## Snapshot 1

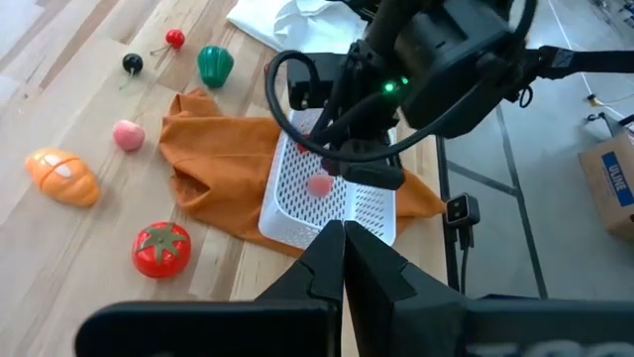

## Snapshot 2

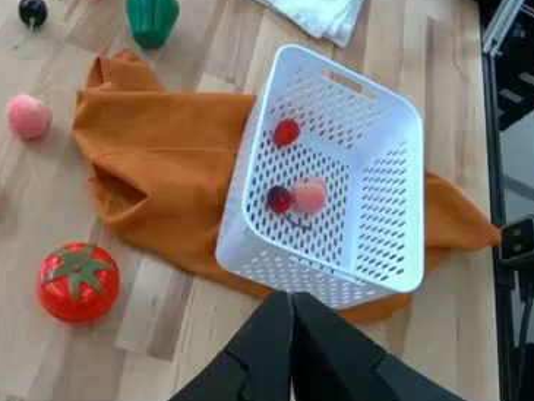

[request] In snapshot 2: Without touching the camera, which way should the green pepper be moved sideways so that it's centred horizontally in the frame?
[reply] right
